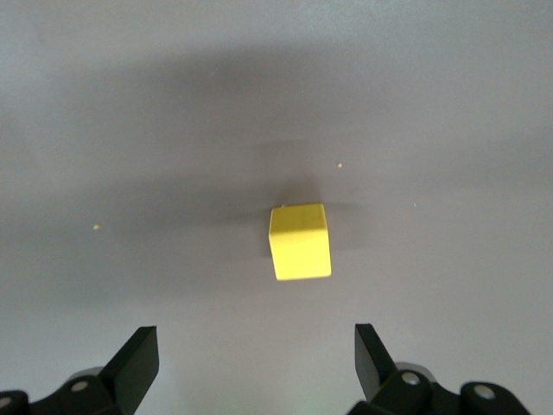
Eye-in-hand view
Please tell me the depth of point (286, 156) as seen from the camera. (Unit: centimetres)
about 29.4 cm
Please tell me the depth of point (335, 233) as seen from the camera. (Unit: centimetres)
about 32.7 cm
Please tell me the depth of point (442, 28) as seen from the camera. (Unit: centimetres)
about 24.2 cm
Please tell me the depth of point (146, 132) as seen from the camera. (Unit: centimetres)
about 28.9 cm
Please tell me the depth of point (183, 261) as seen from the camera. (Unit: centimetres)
about 35.1 cm
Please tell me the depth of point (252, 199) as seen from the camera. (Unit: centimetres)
about 31.5 cm
